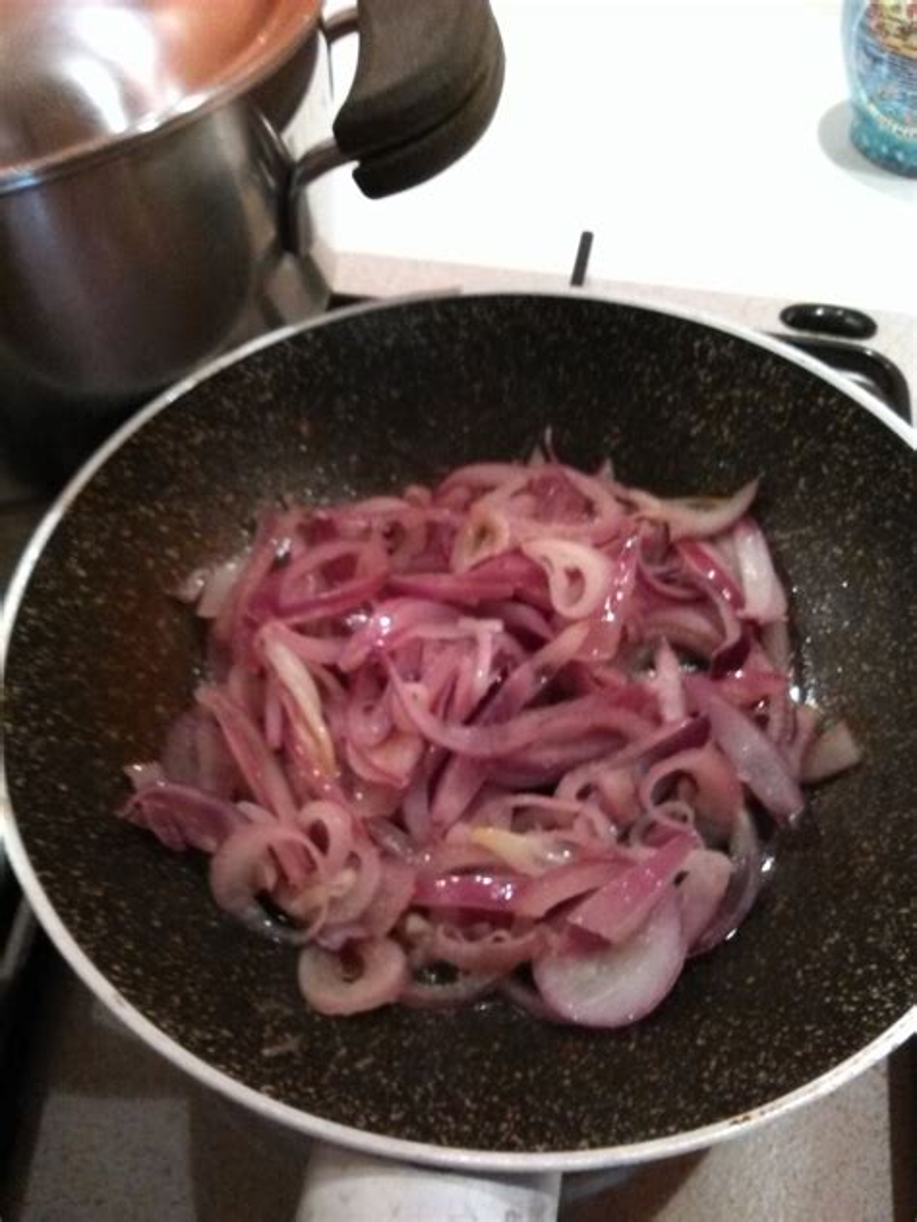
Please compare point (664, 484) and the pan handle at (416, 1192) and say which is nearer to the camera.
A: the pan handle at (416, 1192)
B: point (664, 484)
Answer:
A
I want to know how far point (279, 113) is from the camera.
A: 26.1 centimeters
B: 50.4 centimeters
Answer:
B
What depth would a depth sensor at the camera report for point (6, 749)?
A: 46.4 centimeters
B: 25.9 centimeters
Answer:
A
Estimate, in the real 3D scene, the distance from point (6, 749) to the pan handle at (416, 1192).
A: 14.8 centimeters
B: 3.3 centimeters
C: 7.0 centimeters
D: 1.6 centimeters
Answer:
A
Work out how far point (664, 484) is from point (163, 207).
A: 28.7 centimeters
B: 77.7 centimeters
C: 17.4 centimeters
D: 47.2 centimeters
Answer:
C
